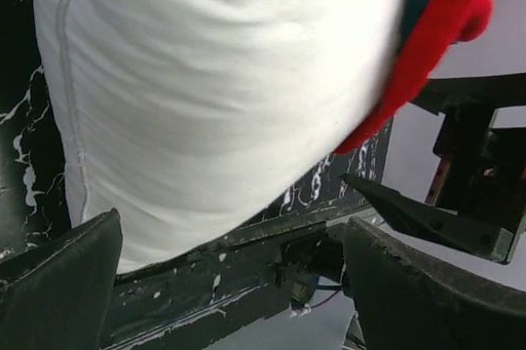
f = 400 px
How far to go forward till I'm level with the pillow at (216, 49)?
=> About 4.7 centimeters.
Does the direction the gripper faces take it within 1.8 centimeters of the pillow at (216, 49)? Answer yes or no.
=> No.
